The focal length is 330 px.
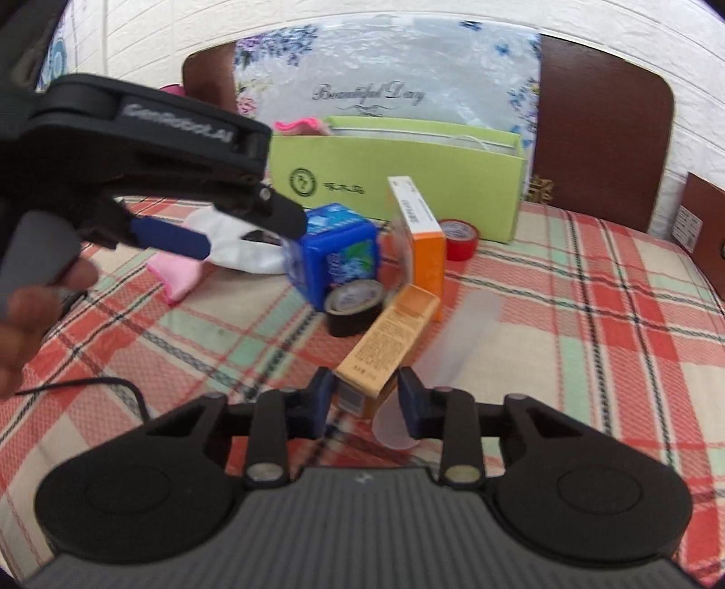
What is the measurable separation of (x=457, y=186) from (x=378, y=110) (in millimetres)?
227

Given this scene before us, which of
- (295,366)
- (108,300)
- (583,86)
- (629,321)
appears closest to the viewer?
(295,366)

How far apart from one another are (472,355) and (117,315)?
10.95 inches

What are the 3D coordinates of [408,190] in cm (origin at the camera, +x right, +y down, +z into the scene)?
(3.3, -7.7, 24.4)

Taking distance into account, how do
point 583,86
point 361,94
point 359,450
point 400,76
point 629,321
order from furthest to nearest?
point 361,94 → point 400,76 → point 583,86 → point 629,321 → point 359,450

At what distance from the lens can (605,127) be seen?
12.71 inches

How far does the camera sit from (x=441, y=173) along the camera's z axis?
0.964ft

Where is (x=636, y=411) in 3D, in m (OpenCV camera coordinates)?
(0.174, 0.075, 0.152)

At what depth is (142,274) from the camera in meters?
0.281

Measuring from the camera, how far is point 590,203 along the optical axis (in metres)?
0.387

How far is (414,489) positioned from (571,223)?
0.406 m

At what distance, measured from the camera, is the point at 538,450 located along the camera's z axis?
0.192 ft

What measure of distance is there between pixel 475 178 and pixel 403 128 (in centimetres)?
19.5

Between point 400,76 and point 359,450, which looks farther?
point 400,76

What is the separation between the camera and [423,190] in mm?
312

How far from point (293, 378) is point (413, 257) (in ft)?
0.322

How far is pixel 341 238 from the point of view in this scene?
213 mm

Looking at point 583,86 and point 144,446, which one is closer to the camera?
point 144,446

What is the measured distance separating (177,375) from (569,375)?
0.248 m

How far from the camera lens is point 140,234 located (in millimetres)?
163

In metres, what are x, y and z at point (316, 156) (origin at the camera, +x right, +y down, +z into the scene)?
(-0.050, -0.144, 0.335)

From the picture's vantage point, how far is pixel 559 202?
1.341 feet

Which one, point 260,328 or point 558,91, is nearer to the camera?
point 260,328
